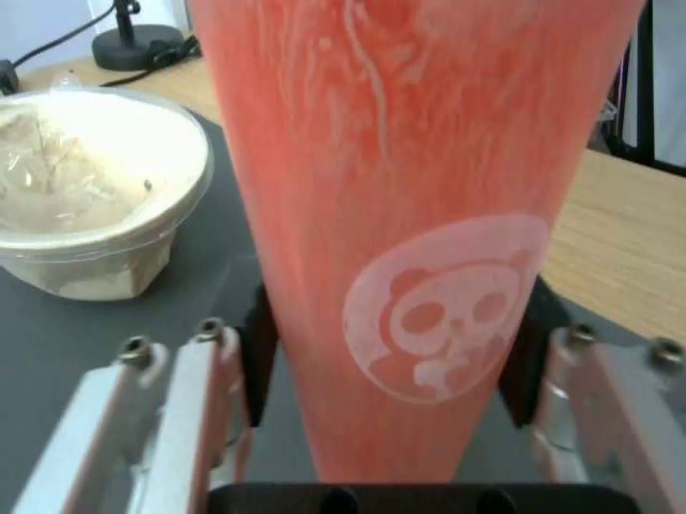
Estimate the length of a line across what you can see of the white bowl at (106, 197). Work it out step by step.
True size ≈ 14.6 cm
Opposite edges: (106, 89), (106, 299)
Size in pixels = 299 - 89 = 210 px
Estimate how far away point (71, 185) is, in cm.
27.2
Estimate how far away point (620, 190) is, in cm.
32.6
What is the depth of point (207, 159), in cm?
22.8
